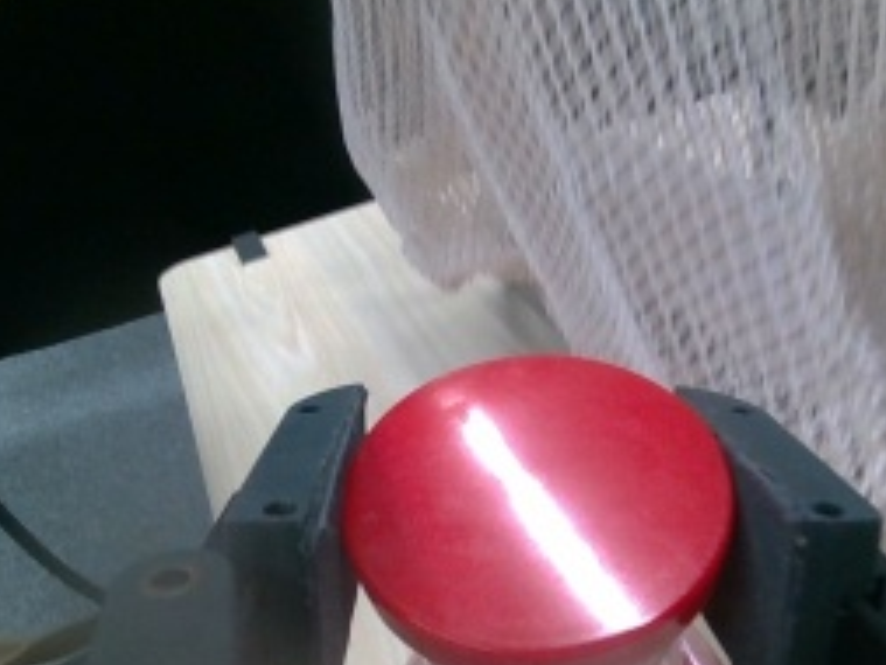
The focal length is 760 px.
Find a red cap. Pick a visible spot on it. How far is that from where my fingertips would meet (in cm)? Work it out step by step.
Where the fingertips would meet: at (510, 457), depth ≈ 11.2 cm
Red cap: at (541, 505), depth ≈ 8.1 cm
Forward = object depth − fingertip depth = 8.1 − 11.2 = -3.1 cm
Right of the fingertips ≈ 0.1 cm
Down from the fingertips ≈ 0.3 cm
Straight-line distance = √(forward² + right² + down²) = √((-3.1)² + 0.1² + 0.3²) = 3.1 cm
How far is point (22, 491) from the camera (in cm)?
142.8
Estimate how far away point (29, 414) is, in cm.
160.9
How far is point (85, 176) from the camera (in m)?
1.26
